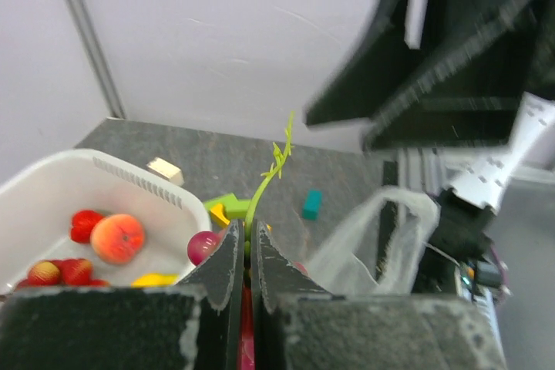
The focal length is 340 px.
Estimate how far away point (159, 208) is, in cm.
49.9
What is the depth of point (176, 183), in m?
0.669
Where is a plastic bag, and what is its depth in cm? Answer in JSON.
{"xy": [338, 270], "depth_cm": 32.2}
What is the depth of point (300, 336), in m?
0.031
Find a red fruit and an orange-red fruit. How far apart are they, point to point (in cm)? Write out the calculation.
Red fruit: at (85, 219), depth ≈ 55.2 cm
Orange-red fruit: at (45, 271), depth ≈ 44.4 cm
Gap in the image plane ≈ 6.0 cm
Depth gap = 55.2 − 44.4 = 10.8 cm
Distance = √(gap in the image plane² + depth gap²) = √(6.0² + 10.8²) = 12.4 cm
